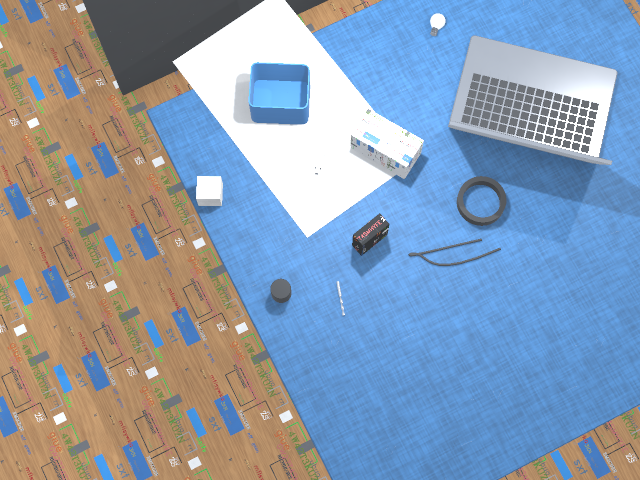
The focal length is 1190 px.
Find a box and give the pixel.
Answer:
(370, 234)

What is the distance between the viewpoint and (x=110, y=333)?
297.6cm

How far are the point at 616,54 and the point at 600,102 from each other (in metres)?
0.121

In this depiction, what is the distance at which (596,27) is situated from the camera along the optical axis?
2486mm

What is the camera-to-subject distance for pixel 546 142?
2403 millimetres

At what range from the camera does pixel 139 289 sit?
300.7 centimetres

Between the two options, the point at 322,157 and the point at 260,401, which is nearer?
the point at 322,157

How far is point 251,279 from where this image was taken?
2.341 metres

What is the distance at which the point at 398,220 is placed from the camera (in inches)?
93.40

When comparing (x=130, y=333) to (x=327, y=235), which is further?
(x=130, y=333)

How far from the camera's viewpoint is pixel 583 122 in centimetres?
241.4

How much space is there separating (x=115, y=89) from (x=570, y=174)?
132.3cm

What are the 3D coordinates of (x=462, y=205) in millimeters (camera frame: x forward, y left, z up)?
(2355, -283, 68)

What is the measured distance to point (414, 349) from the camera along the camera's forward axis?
2.301 m

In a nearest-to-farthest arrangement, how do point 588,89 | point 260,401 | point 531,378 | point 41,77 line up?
point 531,378 → point 588,89 → point 260,401 → point 41,77

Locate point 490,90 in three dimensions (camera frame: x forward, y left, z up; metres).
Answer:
(2.434, -0.350, 0.307)

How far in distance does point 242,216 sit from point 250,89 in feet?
0.831

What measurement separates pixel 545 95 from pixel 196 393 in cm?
113.9
